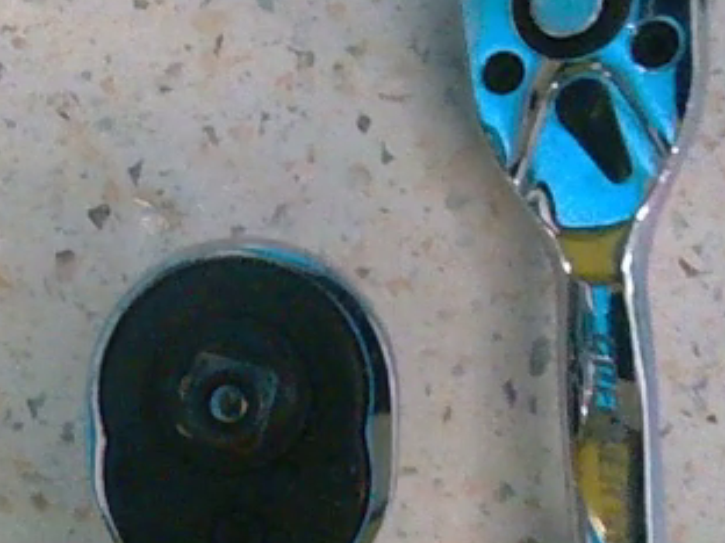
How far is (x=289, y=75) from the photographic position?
0.118 m

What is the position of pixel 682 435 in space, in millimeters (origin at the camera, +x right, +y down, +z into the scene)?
(47, 24, 140)

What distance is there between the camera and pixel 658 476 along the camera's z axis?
12.0cm

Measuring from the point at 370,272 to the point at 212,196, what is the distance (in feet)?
0.077

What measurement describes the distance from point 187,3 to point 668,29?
56 mm

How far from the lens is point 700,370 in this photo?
0.141 m

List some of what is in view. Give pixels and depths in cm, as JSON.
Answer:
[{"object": "ratchet", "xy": [242, 414], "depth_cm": 7.3}]

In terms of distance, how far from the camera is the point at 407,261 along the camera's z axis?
12.4 centimetres

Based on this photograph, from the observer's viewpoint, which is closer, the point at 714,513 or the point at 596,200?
the point at 596,200

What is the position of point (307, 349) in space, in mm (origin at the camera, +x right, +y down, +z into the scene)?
(-5, 6, 74)

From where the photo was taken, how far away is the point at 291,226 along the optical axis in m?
0.118

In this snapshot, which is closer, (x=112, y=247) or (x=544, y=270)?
(x=112, y=247)

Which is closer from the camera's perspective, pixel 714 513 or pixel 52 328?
pixel 52 328

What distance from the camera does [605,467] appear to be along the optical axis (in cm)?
11.9

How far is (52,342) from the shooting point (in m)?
0.108

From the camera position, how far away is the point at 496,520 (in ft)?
0.428

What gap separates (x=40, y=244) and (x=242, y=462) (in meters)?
0.050

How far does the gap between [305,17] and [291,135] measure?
0.015 meters
